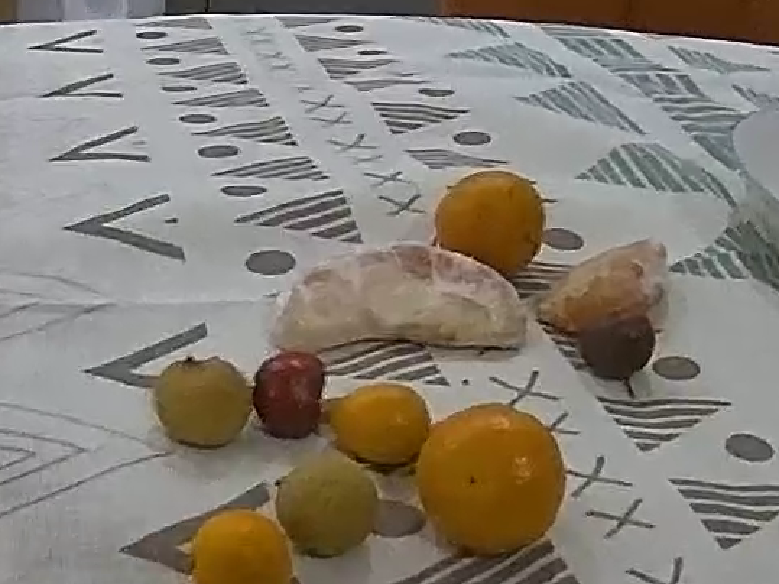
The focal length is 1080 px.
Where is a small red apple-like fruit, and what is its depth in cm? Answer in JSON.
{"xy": [291, 393], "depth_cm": 31.6}
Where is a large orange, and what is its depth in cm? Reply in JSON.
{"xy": [490, 479], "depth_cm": 27.4}
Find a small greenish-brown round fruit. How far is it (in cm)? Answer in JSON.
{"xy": [201, 401], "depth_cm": 31.0}
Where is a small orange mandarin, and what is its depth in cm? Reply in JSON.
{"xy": [242, 563], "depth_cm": 25.8}
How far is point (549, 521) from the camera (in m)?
0.279
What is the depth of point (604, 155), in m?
0.504
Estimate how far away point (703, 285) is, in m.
0.413
